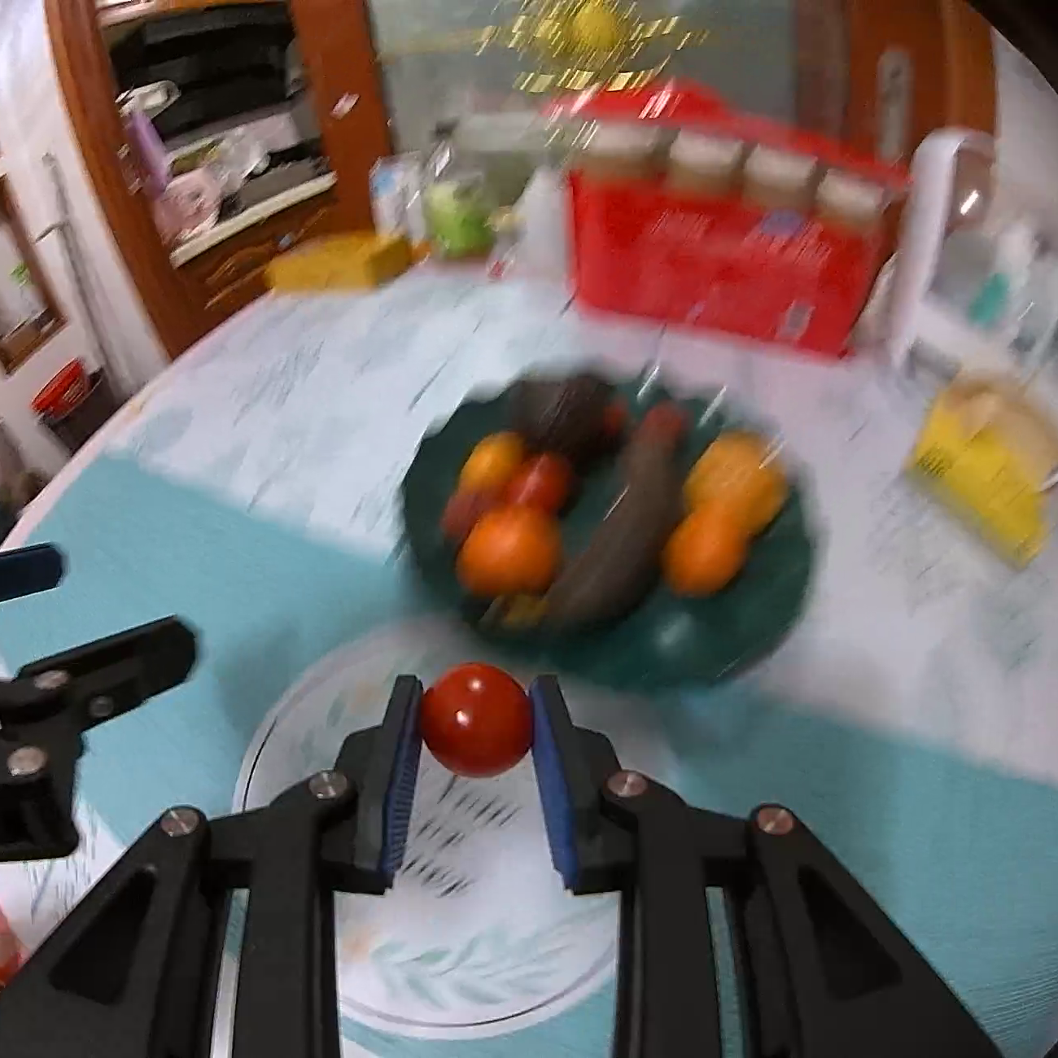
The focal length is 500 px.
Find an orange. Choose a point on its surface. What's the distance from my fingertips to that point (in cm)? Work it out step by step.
Where the fingertips would meet: pixel (479, 697), depth: about 12.9 cm
Orange: pixel (511, 553), depth: about 22.3 cm
Forward = object depth - fingertip depth = 22.3 - 12.9 = 9.4 cm
Right of the fingertips: about 1.5 cm
Down from the fingertips: about -4.0 cm
Straight-line distance = sqrt(forward^2 + right^2 + down^2) = sqrt(9.4^2 + 1.5^2 + (-4.0)^2) = 10.3 cm
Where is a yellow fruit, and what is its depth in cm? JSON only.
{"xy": [732, 475], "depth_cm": 22.8}
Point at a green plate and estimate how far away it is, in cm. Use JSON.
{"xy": [674, 640], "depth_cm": 22.1}
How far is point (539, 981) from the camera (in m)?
0.145
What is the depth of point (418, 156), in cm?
52.4
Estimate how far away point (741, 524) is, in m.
0.227
